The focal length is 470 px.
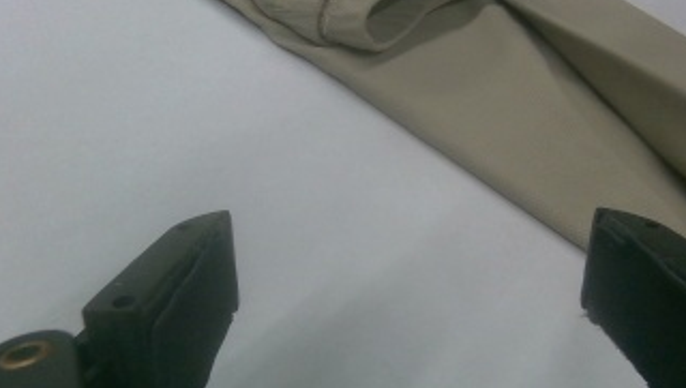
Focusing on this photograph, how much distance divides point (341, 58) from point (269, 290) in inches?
4.12

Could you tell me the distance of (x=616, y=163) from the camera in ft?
0.57

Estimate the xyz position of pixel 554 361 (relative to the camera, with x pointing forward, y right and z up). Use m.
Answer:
(0.129, 0.061, -0.048)

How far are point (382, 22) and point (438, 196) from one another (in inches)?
3.21

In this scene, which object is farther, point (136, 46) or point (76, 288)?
point (136, 46)

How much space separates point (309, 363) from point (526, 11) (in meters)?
0.19

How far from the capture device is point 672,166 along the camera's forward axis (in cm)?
17.5

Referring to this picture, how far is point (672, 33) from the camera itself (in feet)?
0.75

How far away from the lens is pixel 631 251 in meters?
0.08

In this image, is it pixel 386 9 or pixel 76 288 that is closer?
pixel 76 288

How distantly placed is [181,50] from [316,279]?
116 millimetres

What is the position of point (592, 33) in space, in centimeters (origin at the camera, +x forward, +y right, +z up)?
(22.1, 12.1, 7.8)

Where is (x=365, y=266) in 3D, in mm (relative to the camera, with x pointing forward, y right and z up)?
(142, 7, -22)

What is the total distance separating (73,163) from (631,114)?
0.21 meters

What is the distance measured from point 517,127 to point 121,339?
160 millimetres

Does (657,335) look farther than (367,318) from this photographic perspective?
No

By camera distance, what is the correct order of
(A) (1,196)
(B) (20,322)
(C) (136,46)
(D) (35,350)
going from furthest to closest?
(C) (136,46) → (A) (1,196) → (B) (20,322) → (D) (35,350)

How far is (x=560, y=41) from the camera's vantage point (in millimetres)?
208

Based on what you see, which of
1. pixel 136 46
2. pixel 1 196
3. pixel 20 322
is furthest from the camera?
pixel 136 46

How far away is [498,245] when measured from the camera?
15.1cm

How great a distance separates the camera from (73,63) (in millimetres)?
185

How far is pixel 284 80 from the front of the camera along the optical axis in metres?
0.19

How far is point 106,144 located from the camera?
16.3 centimetres
